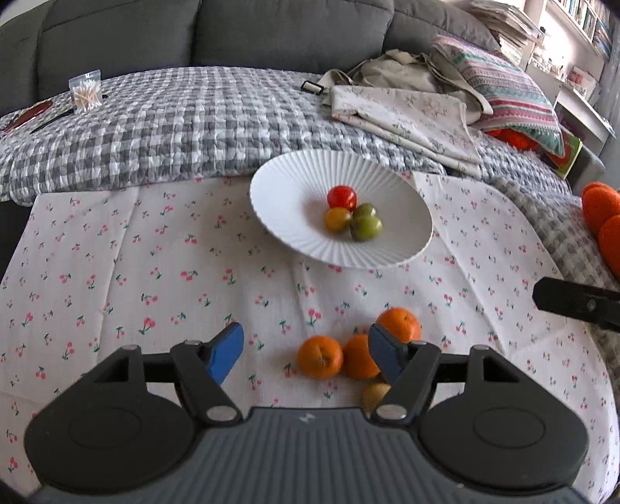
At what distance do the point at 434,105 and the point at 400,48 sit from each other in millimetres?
399

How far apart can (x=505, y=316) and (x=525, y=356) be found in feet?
0.19

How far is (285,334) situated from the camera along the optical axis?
24.2 cm

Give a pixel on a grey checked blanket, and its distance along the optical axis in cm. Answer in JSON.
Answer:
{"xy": [194, 124], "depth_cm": 35.7}

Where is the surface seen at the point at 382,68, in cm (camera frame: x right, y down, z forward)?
(19.8, -49.6, 60.8)

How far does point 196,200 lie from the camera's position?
0.34 meters

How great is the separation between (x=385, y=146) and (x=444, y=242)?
18.7cm

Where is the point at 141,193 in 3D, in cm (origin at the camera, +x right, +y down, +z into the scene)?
(-22.1, -9.0, 33.4)

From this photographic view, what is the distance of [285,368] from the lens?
220mm

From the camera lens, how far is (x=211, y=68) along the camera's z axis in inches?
24.40

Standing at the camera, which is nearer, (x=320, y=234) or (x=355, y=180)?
(x=320, y=234)

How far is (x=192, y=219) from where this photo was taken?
31.3 cm

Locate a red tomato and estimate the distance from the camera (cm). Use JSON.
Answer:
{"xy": [342, 197], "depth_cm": 32.8}

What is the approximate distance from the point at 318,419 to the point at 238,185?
1.130 feet

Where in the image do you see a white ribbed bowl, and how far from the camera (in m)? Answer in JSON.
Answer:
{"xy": [279, 202], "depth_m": 0.321}

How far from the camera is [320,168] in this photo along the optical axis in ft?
1.23

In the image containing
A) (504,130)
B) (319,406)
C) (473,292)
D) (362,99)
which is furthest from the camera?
(504,130)

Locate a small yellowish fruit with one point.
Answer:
(375, 394)

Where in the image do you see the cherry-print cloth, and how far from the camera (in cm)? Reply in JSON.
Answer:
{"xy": [136, 279], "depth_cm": 25.3}

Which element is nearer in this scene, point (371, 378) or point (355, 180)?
point (371, 378)

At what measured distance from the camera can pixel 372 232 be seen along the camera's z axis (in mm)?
304

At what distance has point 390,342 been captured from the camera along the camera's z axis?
0.352ft
